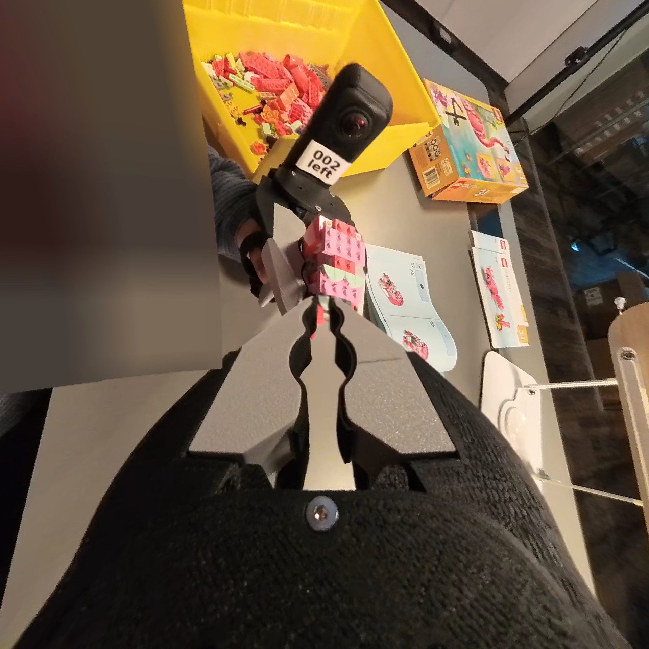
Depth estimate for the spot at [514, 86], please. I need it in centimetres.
It's 274.2 centimetres away.
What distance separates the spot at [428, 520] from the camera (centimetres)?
About 4.9 centimetres from the camera.
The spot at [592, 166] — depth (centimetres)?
Somewhere near 309.5 centimetres.
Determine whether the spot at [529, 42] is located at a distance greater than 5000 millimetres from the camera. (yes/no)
No.
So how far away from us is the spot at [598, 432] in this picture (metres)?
About 2.067 metres from the camera.
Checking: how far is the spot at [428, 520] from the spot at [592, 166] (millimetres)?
4666 millimetres or so.
